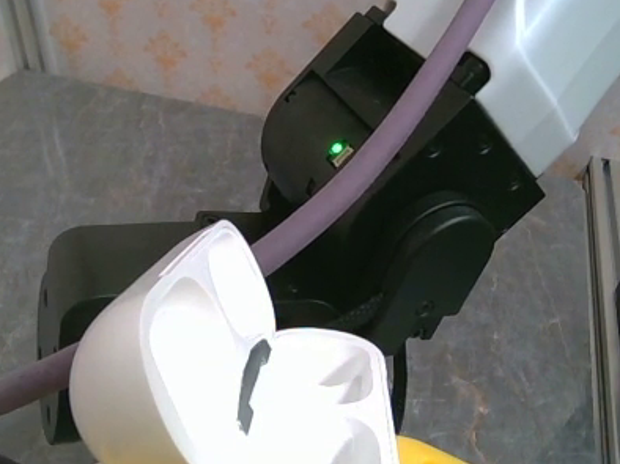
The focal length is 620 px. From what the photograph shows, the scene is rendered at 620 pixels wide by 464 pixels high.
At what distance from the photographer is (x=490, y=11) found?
0.17m

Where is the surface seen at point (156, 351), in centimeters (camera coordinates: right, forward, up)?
(-1.5, 5.8, -1.1)

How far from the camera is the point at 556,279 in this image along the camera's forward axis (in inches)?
21.25

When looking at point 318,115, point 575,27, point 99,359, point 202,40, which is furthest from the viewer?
point 202,40

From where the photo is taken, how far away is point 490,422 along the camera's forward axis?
41.9 cm

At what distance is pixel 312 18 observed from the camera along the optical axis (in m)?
0.71

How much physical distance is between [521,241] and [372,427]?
53.8cm

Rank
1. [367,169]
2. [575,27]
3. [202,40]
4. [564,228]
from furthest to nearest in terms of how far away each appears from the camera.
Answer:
1. [202,40]
2. [564,228]
3. [575,27]
4. [367,169]

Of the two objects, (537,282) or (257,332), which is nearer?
(257,332)

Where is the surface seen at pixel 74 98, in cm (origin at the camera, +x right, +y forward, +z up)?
(-28.6, 74.7, 16.2)

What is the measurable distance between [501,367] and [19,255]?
0.40 m

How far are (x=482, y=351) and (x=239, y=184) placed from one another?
0.946 ft

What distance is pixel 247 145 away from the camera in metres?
0.68

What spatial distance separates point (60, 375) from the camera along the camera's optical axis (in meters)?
0.13

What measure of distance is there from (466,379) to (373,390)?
0.38 meters

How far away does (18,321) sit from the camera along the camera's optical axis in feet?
1.51

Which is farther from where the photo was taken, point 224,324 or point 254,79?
point 254,79

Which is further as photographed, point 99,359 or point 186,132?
point 186,132

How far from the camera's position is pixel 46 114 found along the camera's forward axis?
71.2 centimetres

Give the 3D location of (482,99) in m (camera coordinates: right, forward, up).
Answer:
(0.046, 0.167, 0.035)

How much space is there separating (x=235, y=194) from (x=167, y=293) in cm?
54.6

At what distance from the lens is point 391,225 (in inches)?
6.99

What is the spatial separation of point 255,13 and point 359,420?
0.71 m
